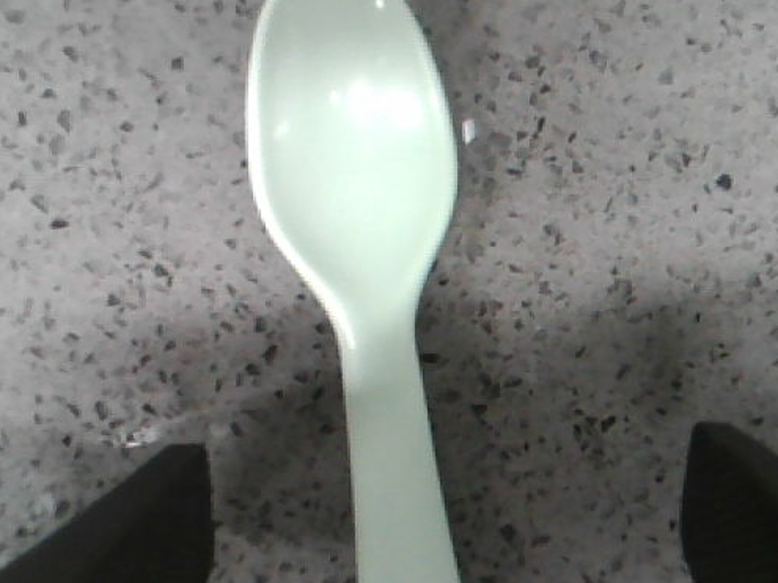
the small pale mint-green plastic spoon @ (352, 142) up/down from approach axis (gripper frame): 4.8 cm up.
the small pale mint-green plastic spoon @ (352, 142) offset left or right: 1.5 cm to the left.
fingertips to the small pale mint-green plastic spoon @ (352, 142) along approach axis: 2.3 cm.
